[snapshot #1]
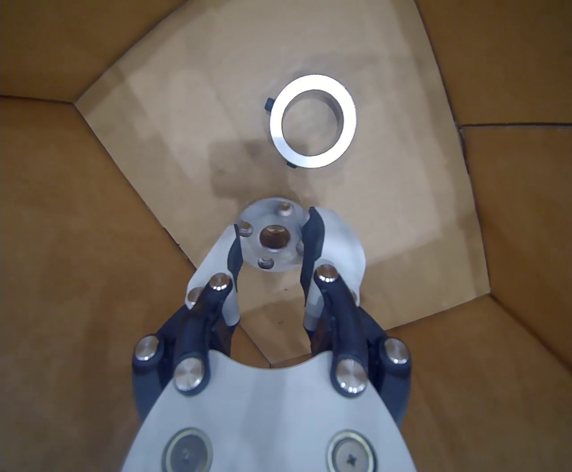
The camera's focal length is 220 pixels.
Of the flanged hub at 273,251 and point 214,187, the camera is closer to the flanged hub at 273,251.
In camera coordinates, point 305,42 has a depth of 11 cm.
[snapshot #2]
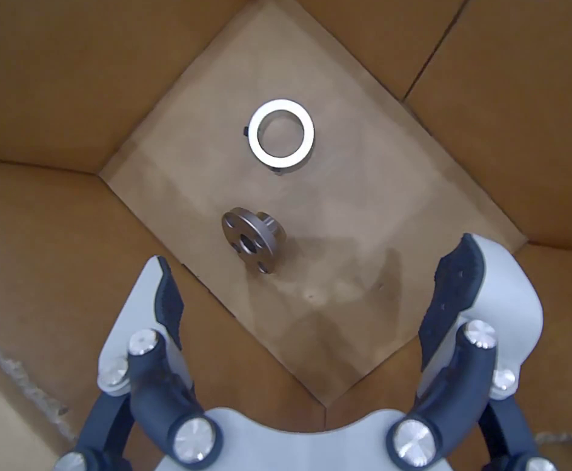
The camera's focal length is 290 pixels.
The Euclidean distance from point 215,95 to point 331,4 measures 11 cm.
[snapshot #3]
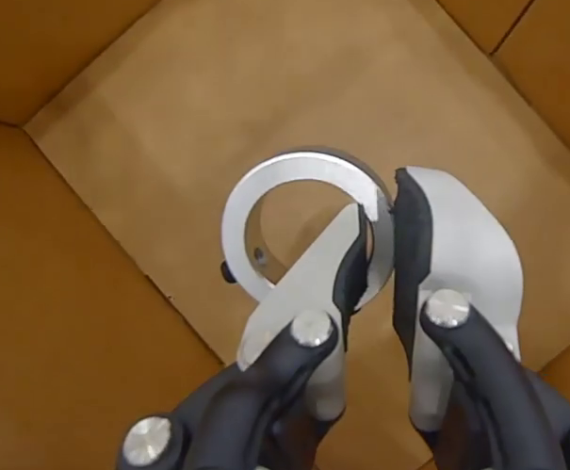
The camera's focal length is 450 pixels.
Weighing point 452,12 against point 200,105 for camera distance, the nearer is point 452,12.
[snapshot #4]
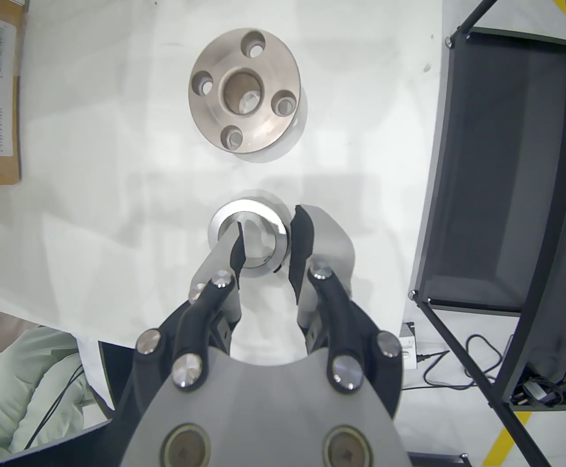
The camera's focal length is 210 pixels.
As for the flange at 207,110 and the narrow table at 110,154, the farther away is the narrow table.
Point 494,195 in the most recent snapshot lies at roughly 55 cm from the camera.
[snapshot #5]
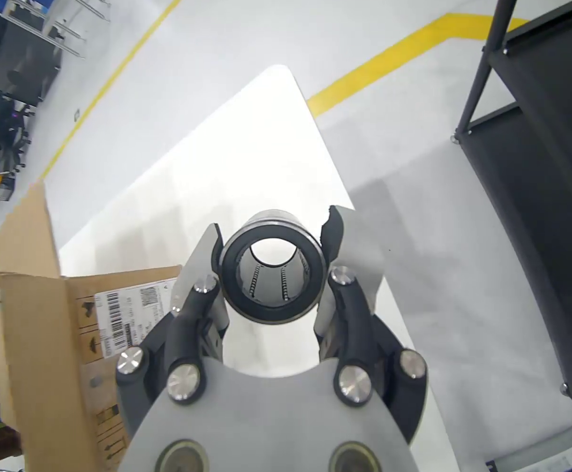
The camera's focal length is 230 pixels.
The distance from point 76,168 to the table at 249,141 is 277 cm.
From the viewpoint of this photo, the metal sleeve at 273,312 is 11 cm away.
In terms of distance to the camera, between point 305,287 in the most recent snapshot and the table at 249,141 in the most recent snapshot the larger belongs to the table at 249,141 in the most recent snapshot.
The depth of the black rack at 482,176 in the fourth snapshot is 55 cm.
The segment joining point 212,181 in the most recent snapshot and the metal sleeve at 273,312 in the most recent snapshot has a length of 29 cm.
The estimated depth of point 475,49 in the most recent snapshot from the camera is 67 cm.
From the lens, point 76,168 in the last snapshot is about 209 cm away.
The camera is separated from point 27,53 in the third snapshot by 23 cm.
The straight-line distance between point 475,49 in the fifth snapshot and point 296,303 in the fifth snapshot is 105 cm.
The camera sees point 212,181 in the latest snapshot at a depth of 35 cm.
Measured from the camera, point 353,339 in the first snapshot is 6 cm away.
